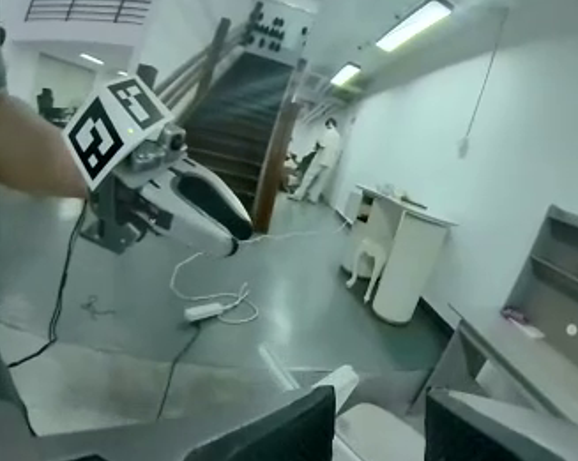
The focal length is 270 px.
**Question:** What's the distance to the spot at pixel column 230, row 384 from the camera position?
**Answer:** 104.4 centimeters

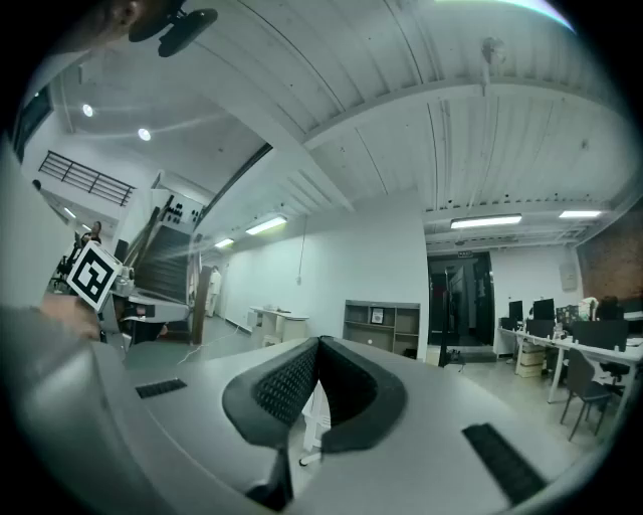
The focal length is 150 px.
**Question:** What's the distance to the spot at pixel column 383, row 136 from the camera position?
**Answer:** 127.9 centimeters

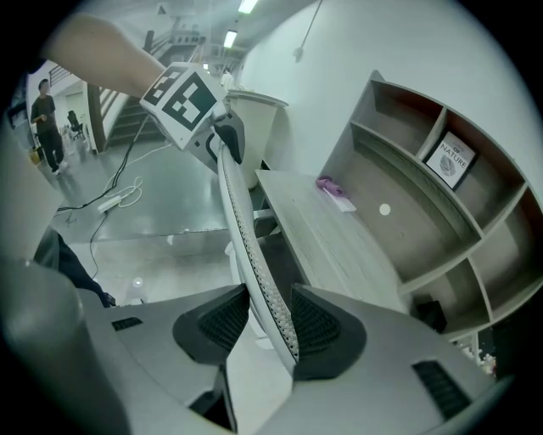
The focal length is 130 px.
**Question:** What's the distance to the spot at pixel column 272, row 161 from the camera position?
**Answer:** 130.8 centimeters

